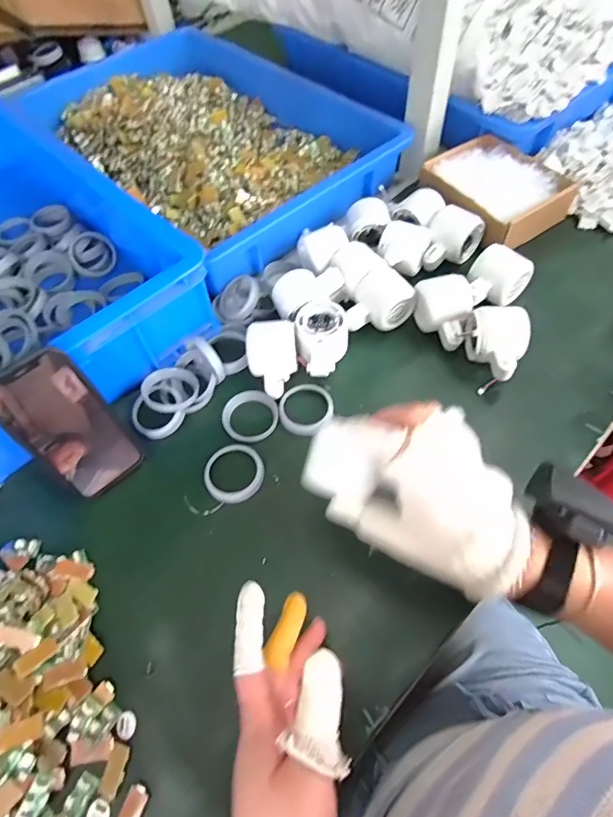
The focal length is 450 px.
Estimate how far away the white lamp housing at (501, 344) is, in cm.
47.9
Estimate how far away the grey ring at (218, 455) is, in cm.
45.2
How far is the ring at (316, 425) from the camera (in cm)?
48.3
